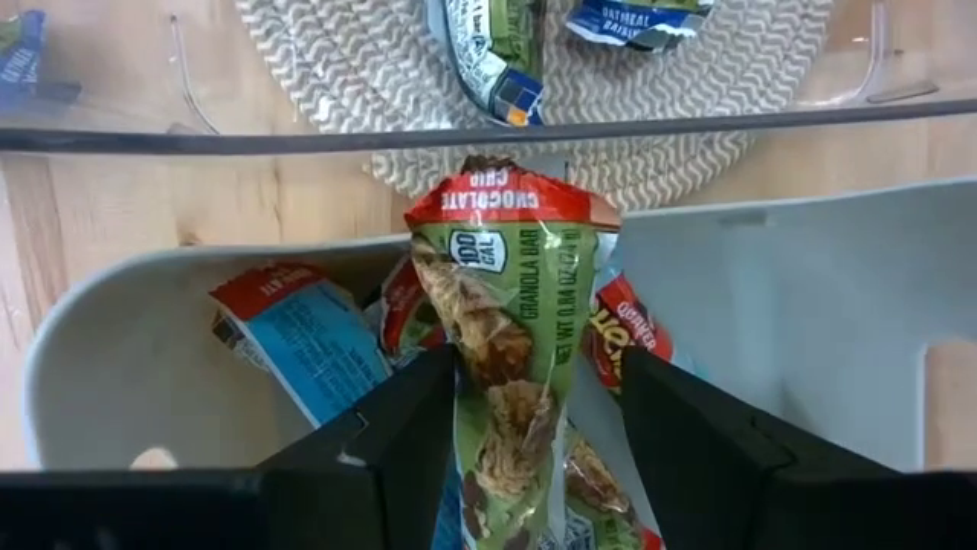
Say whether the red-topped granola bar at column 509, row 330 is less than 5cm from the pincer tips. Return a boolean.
True

